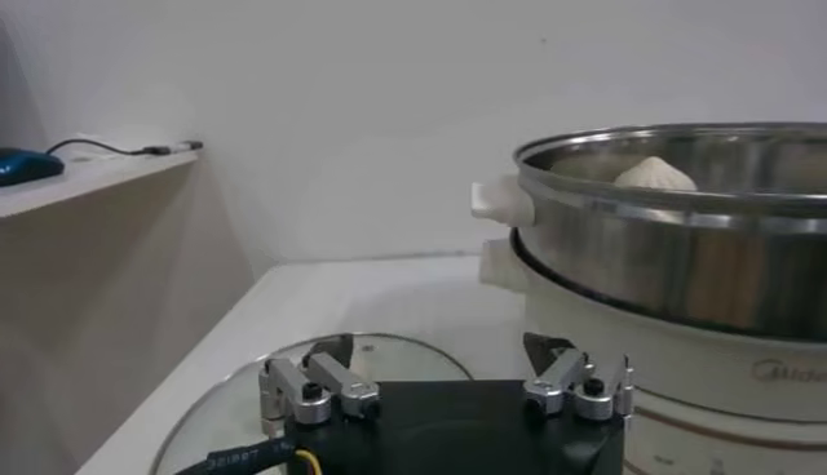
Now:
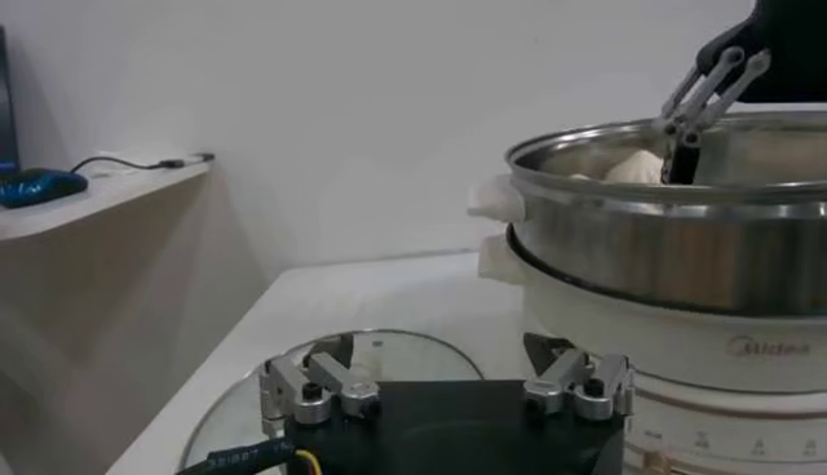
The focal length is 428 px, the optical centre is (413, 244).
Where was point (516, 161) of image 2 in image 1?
[524, 161]
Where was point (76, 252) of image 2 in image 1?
[52, 239]
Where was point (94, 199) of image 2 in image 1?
[72, 183]
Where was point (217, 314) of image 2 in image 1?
[200, 309]
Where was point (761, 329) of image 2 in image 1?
[792, 353]
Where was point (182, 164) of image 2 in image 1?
[168, 151]
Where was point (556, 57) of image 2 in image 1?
[562, 58]
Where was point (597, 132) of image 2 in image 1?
[609, 135]
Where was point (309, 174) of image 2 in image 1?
[301, 168]
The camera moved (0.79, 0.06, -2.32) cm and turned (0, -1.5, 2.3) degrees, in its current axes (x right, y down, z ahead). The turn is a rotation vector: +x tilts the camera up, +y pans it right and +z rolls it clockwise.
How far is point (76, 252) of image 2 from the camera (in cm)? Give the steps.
Match in image 1: (52, 239)
Lens distortion: small
With the camera's turn undone = (52, 239) rotated by (0, 1.5, -2.3) degrees = (71, 253)
Shift in x = 71 - 76 = -5 px, too small to triangulate
Estimated depth ≈ 83.9 cm
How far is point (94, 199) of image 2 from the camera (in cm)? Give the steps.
Match in image 1: (72, 183)
Lens distortion: small
With the camera's turn undone = (72, 183) rotated by (0, 1.5, -2.3) degrees = (88, 197)
Shift in x = 88 - 94 = -6 px, too small to triangulate
Estimated depth ≈ 51.7 cm
